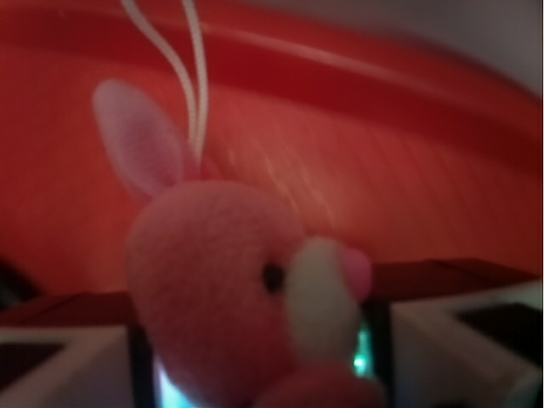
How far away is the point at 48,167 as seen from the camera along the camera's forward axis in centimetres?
8.9

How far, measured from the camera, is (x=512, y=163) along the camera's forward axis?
0.302 ft

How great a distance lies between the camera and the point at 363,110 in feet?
0.289

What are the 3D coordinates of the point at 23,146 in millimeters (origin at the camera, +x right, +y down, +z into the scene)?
(-79, -21, 88)

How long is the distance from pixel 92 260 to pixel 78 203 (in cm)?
1.9

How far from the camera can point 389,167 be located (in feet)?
0.306

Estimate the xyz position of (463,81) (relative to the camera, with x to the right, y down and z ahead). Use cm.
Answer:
(6.1, -3.8, 7.8)

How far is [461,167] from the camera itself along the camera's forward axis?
9.4cm

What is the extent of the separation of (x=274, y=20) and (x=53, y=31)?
0.071m

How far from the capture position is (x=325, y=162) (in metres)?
0.091

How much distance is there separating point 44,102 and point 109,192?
3.8 cm

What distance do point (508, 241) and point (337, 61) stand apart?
0.297 feet

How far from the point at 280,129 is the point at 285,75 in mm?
16

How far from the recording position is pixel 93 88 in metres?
0.088

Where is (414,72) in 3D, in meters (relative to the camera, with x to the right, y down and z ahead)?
(0.045, -0.039, 0.077)

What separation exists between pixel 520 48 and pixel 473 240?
0.068 metres

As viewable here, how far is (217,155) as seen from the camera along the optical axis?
88mm

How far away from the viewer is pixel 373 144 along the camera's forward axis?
9.2 centimetres
